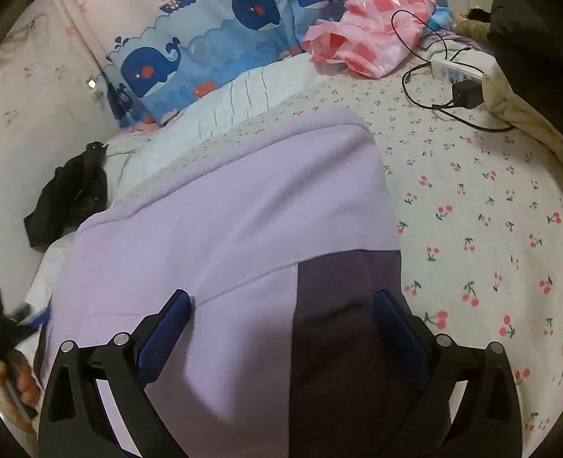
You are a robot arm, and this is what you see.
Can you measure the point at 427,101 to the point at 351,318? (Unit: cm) 38.5 centimeters
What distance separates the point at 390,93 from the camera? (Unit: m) 0.329 meters
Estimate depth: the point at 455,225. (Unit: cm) 14.4 centimeters
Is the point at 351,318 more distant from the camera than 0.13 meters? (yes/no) no
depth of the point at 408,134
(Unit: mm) 245 millimeters
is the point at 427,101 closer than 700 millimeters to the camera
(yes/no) yes
